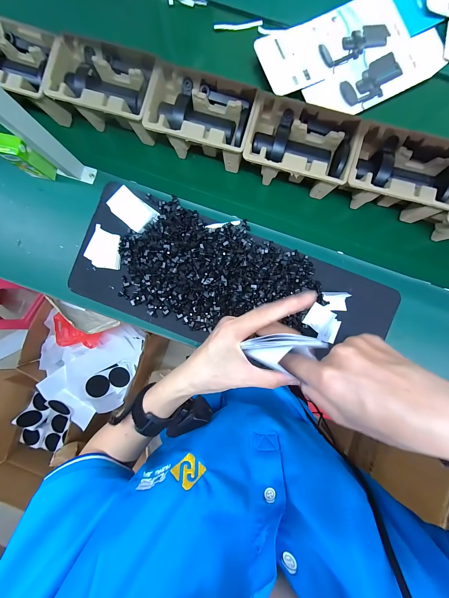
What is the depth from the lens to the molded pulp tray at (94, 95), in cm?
53.5
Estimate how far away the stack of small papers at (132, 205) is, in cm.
54.2
